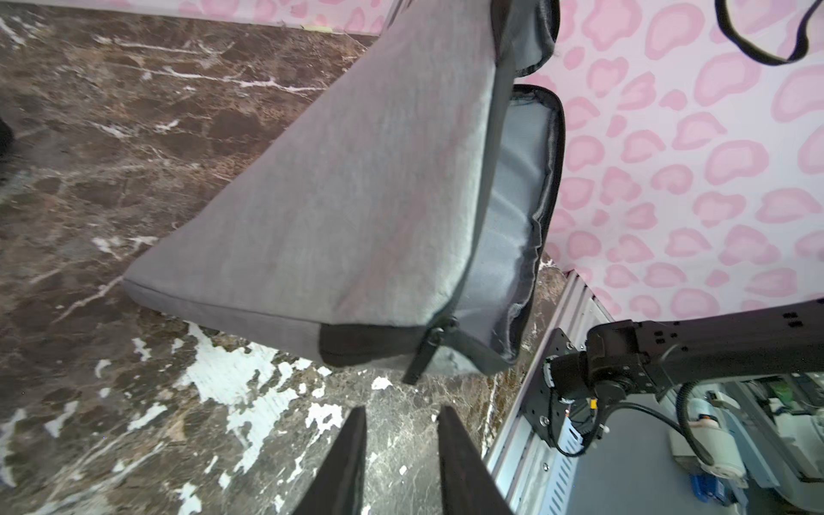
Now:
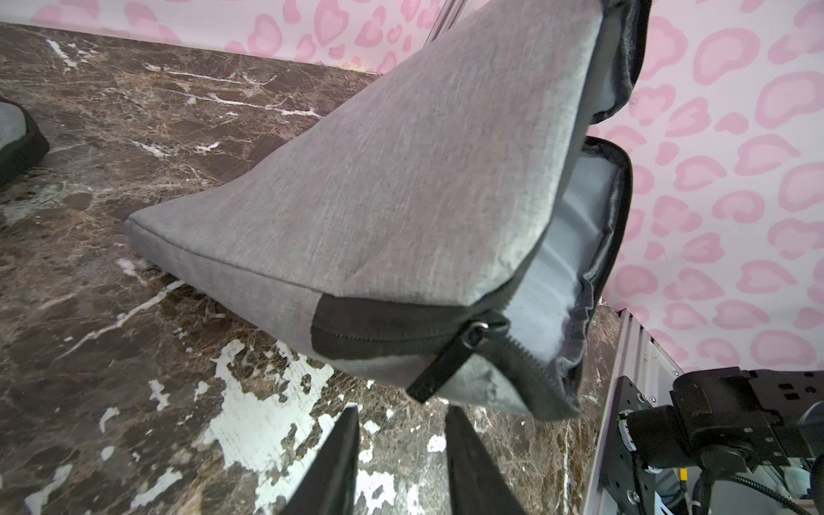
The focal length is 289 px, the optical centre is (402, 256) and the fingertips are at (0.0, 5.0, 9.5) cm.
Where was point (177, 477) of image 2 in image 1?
[163, 409]
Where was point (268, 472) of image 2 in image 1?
[236, 405]
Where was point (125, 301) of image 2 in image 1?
[104, 274]
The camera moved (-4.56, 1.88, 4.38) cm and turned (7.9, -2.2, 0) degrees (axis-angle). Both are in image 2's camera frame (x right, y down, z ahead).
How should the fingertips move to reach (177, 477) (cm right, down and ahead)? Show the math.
Same point in image 1: (163, 409)
Lens distortion: small
Corrected for the turn = (163, 409) rotated by (-7.9, 2.2, 0) degrees = (161, 458)
Shift in y = 458 - 477 = -19 px
Pixels from centre = 458 - 256 = 202 px
Depth = (focal length · move down - pixels from centre · move ahead) / shift = (289 · 1.88 - 202 · 4.38) / (-19) = (543.32 - 884.76) / (-19) = -341.44 / (-19) = 18.0 cm
Right of the camera ≈ -14.1 cm
Down from the camera ≈ 13.0 cm
From the fingertips = (right, down, depth) - fingertips = (-14.1, 13.0, 18.0) - (0.0, 5.0, 9.5) = (-14.1, 8.0, 8.5) cm
If I closed now, would that point be between the fingertips? no
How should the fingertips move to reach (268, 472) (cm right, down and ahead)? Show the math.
Same point in image 1: (236, 405)
Lens distortion: small
Corrected for the turn = (236, 405) rotated by (-7.9, 2.2, 0) degrees = (237, 456)
Shift in x = 237 - 268 = -31 px
Pixels from centre = 237 - 402 = -165 px
Depth = (focal length · move right - pixels from centre · move ahead) / shift = (289 · (-4.56) - (-165) · 4.38) / (-31) = (-1317.84 - (-722.7)) / (-31) = -595.14 / (-31) = 19.2 cm
Right of the camera ≈ -9.0 cm
Down from the camera ≈ 13.4 cm
From the fingertips = (right, down, depth) - fingertips = (-9.0, 13.4, 19.2) - (0.0, 5.0, 9.5) = (-9.0, 8.4, 9.7) cm
If I closed now, would that point be between the fingertips? no
